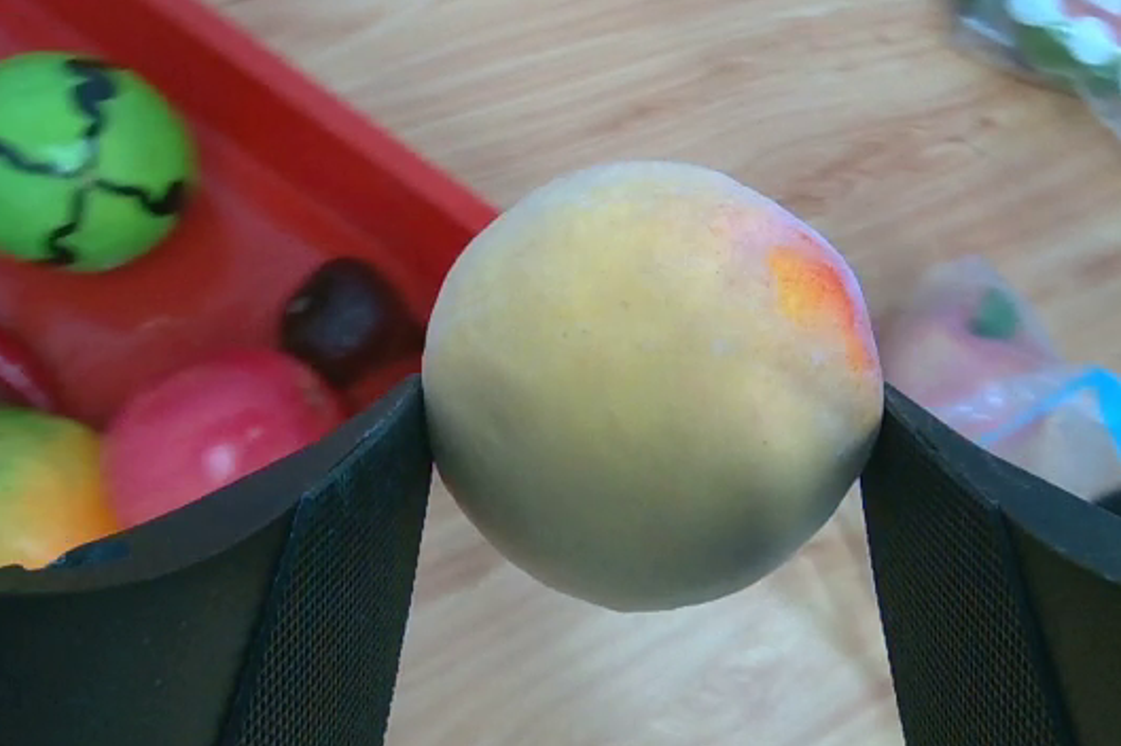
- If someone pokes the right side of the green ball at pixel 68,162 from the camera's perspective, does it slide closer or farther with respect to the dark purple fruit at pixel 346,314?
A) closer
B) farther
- B
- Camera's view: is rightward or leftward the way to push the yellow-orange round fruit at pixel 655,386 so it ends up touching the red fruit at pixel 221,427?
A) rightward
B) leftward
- B
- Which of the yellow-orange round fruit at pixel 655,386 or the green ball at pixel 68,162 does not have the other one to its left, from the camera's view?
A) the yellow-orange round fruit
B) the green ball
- B
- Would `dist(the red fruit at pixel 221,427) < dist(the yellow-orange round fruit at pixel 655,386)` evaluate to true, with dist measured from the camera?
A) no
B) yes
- A
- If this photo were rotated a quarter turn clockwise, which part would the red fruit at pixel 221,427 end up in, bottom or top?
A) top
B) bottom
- A
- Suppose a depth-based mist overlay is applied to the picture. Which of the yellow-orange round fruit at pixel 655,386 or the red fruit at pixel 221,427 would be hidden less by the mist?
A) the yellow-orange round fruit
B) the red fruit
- A
